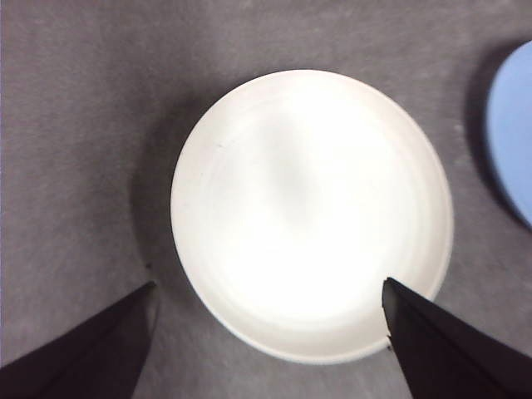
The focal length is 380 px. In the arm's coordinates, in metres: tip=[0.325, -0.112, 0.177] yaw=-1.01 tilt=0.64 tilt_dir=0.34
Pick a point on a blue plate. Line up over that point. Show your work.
Blue plate: at (514, 133)
Going straight down, the gripper lands at: (241, 296)
Error right in the picture ≈ 0.232 m
Error up in the picture ≈ 0.135 m
Picture right, in the arm's axes = (cos(yaw), sin(yaw)) = (cos(-1.01), sin(-1.01)) = (0.532, -0.847)
Picture up, in the arm's axes = (-sin(yaw), cos(yaw)) = (0.847, 0.532)
Move = error right × picture right + error up × picture up = 0.232 × (0.532, -0.847) + 0.135 × (0.847, 0.532) = (0.238, -0.125) m
Target = tip + move = (0.325, -0.112) + (0.238, -0.125) = (0.563, -0.237) m
Distance to move = √(0.238² + (-0.125)²) = 0.269 m
Lined up to begin with (within 0.02 m)? 0.269 ≥ 0.02, so no
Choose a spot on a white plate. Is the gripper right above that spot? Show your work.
White plate: at (312, 212)
Going straight down, the gripper lands at: (241, 296)
Error right in the picture ≈ 0.053 m
Error up in the picture ≈ 0.062 m
Picture right, in the arm's axes = (cos(yaw), sin(yaw)) = (cos(-1.01), sin(-1.01)) = (0.532, -0.847)
Picture up, in the arm's axes = (-sin(yaw), cos(yaw)) = (0.847, 0.532)
Move = error right × picture right + error up × picture up = 0.053 × (0.532, -0.847) + 0.062 × (0.847, 0.532) = (0.081, -0.012) m
Target = tip + move = (0.325, -0.112) + (0.081, -0.012) = (0.406, -0.124) m
Distance to move = √(0.081² + (-0.012)²) = 0.082 m
Lined up (within 0.02 m)? 0.082 ≥ 0.02, so no
